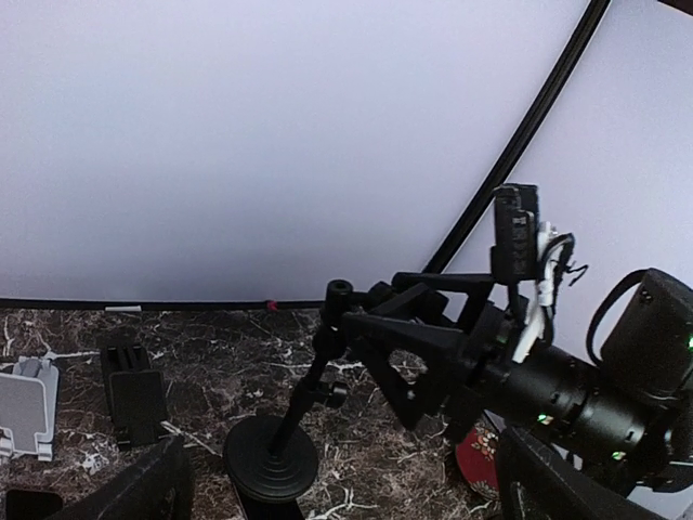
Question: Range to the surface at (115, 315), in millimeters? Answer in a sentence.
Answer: Seen from the camera, the surface at (115, 315) lies at a depth of 497 mm.

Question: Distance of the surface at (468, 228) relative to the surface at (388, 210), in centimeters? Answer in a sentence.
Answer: The segment joining the surface at (388, 210) and the surface at (468, 228) has a length of 24.6 cm.

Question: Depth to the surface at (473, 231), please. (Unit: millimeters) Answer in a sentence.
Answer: The z-distance from the camera to the surface at (473, 231) is 843 mm.

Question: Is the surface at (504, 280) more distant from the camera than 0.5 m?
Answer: Nope

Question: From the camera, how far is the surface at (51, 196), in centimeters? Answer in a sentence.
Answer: The distance between the lens and the surface at (51, 196) is 37.9 cm.

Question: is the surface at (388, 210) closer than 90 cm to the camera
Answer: Yep

